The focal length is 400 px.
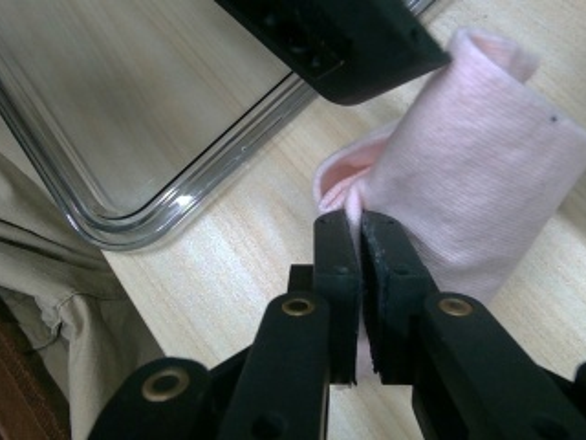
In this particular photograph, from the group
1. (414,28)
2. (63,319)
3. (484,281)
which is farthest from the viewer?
(63,319)

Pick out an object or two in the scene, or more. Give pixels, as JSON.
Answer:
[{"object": "pink sock", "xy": [469, 184]}]

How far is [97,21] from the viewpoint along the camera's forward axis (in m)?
0.18

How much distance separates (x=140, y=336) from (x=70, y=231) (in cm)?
7.0

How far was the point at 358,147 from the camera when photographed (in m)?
0.12

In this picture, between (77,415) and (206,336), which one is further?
(77,415)

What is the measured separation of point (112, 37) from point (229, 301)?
12.9cm

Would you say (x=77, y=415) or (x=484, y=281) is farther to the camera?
(x=77, y=415)

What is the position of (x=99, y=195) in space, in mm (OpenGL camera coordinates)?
(-77, 10, -165)

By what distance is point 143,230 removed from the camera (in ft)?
0.50

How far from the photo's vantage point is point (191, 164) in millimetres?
151

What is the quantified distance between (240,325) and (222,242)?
0.098ft

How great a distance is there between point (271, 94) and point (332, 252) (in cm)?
8.6

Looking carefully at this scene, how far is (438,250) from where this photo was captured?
0.09 meters

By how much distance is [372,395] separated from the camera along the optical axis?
12.2 cm

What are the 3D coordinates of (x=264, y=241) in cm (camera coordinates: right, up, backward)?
(-1.0, -0.7, -14.2)

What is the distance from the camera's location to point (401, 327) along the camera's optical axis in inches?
2.90

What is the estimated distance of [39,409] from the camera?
0.596ft
